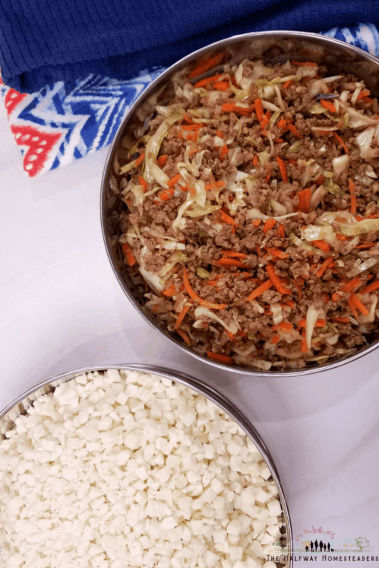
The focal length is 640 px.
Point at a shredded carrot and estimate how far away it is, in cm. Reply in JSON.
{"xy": [197, 298], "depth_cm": 44.4}
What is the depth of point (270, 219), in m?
0.424
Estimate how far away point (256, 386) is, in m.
0.530
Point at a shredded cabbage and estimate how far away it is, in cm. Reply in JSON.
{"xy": [156, 147], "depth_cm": 45.3}
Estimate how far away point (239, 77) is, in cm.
44.8
